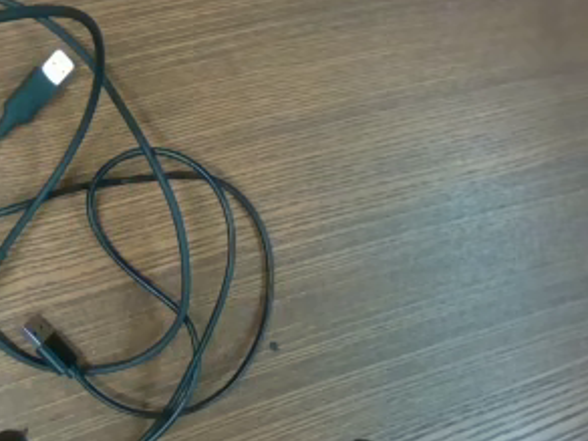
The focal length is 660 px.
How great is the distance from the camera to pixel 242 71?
0.347 metres

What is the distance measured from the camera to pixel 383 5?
382 mm

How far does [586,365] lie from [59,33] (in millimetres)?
353

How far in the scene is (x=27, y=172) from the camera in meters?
0.301

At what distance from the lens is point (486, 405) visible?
38.6cm

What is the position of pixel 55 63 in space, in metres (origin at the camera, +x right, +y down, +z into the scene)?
(-0.115, -0.076, 0.303)

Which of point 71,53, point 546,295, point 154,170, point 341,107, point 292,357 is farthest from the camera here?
point 546,295

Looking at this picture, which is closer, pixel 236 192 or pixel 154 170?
pixel 154 170

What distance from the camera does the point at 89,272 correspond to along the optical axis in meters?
0.308

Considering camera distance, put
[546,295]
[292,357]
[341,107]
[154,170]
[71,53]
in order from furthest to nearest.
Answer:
[546,295] > [341,107] > [292,357] > [71,53] > [154,170]

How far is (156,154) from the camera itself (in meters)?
0.295

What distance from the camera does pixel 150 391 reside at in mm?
315

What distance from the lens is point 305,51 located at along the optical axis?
362mm

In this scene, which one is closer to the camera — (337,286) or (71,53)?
(71,53)

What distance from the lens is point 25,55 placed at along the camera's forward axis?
305 mm

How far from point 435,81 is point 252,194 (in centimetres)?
13.0

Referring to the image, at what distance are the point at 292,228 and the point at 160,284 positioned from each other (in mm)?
77

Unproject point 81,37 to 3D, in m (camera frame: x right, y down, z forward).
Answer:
(-0.106, -0.092, 0.316)

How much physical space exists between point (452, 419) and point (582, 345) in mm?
98

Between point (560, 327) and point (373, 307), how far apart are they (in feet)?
0.403

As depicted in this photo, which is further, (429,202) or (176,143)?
(429,202)

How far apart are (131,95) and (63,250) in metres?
0.085

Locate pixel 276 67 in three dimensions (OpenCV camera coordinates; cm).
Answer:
(-1.1, -8.2, 35.5)
